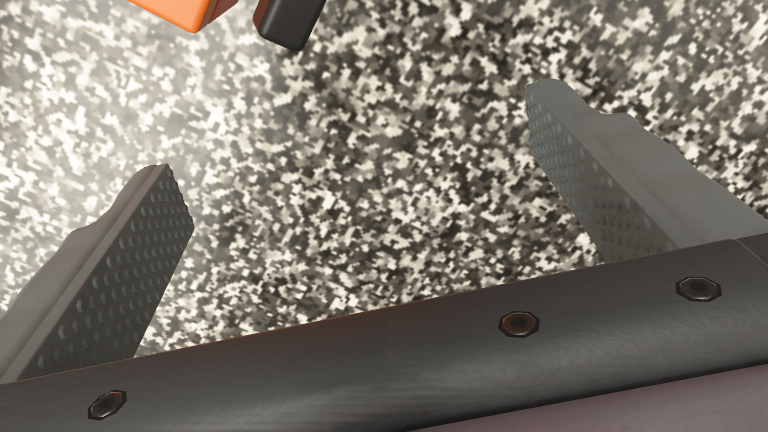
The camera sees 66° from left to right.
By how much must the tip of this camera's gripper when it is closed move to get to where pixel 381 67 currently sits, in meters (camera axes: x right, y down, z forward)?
(0.008, -0.058, 0.115)

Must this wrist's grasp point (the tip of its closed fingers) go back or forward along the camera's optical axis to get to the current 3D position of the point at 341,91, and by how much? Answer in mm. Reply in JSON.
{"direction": "forward", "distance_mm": 121}

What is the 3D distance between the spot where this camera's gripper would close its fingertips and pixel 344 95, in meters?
0.130

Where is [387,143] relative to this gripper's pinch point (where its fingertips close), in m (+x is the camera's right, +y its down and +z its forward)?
(0.012, -0.021, 0.134)

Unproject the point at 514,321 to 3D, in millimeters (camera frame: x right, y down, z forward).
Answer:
(15, 12, 69)

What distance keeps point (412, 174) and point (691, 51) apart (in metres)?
0.155

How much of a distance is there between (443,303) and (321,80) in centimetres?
24.4

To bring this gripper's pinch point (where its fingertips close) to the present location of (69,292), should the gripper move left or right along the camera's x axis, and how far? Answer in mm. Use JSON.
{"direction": "left", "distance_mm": 55}

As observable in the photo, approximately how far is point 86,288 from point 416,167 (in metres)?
0.220

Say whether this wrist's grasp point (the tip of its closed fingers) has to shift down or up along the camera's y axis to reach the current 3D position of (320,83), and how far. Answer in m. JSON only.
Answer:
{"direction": "up", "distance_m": 0.050}

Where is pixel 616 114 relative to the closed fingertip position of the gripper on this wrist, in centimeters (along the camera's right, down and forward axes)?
(6.5, -0.6, -4.3)

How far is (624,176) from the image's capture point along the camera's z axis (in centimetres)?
11.6

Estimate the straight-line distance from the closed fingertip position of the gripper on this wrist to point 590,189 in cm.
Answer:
7.8

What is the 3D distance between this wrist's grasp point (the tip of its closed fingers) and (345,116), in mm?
132

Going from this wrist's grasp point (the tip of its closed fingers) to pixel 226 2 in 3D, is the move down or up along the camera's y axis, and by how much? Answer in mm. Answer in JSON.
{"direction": "up", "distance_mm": 72}

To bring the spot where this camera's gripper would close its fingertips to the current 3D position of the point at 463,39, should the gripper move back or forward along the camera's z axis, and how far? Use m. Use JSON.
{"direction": "forward", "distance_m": 0.110}

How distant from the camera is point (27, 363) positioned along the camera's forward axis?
0.339 feet

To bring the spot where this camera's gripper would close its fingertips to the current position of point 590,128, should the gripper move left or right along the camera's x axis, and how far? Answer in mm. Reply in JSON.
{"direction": "right", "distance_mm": 58}

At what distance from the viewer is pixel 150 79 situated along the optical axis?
11.81 inches

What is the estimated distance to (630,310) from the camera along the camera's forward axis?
6.7cm
